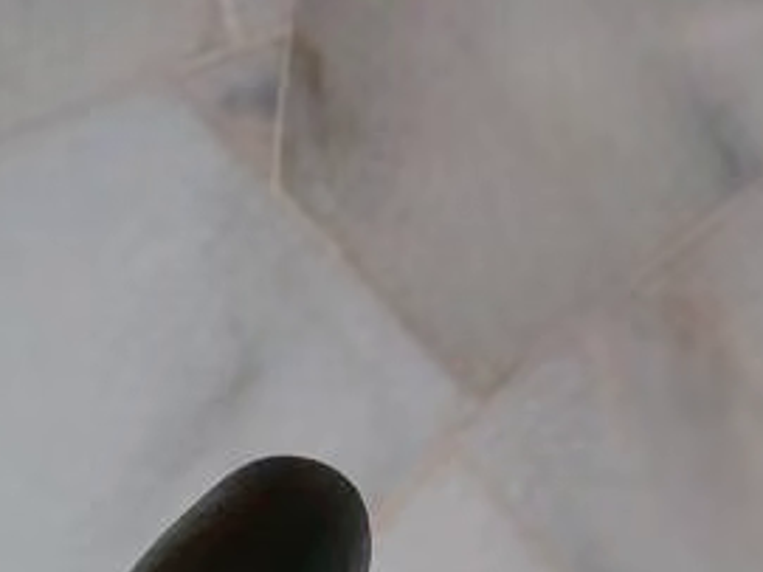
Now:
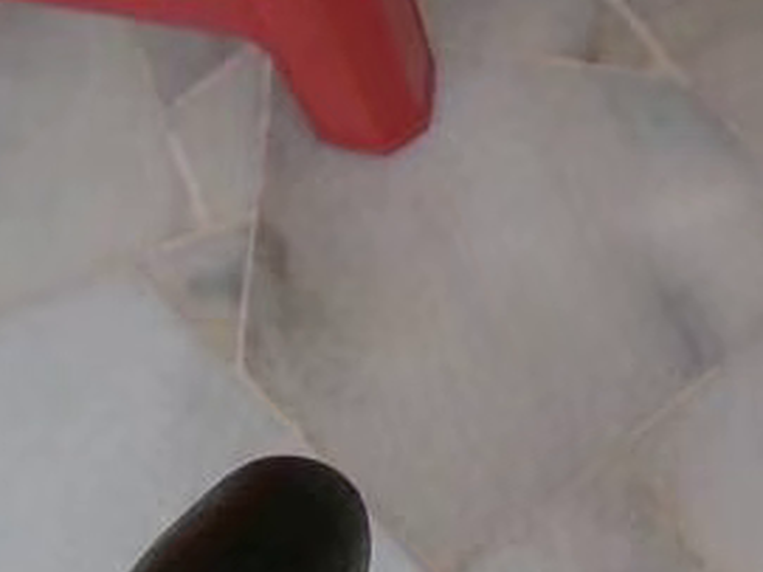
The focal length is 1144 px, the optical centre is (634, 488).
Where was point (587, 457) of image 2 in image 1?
[625, 272]
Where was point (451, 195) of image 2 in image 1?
[487, 10]
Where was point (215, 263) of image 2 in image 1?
[250, 77]
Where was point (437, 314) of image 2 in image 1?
[474, 128]
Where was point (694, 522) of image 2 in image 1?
[733, 337]
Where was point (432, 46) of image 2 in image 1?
out of view
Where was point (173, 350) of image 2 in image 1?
[208, 165]
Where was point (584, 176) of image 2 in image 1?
out of view
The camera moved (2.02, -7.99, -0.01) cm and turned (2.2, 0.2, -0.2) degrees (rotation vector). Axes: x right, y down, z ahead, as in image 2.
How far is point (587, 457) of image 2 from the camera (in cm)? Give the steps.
In image 1: (625, 272)
Lens distortion: small
Without the rotation = (625, 272) rotated by (-2.2, -0.2, 0.2) degrees = (622, 317)
Parallax in y = 317 - 457 = -140 px
Pixels from centre = 317 - 488 = -171 px
Depth = (focal length * move down - pixels from centre * move ahead) / parallax = (1144 * (-7.99) - (-171) * (-0.01)) / (-140) = (-9140.56 - 1.71) / (-140) = -9142.27 / (-140) = 65.3 cm
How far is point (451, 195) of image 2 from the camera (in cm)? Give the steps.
In image 1: (487, 10)
Lens distortion: small
Without the rotation = (487, 10) rotated by (-2.2, -0.2, 0.2) degrees = (487, 60)
Parallax in y = 60 - 195 = -135 px
Pixels from centre = 60 - 488 = -428 px
Depth = (focal length * move down - pixels from centre * move ahead) / parallax = (1144 * (-7.99) - (-428) * (-0.01)) / (-135) = (-9140.56 - 4.28) / (-135) = -9144.84 / (-135) = 67.7 cm
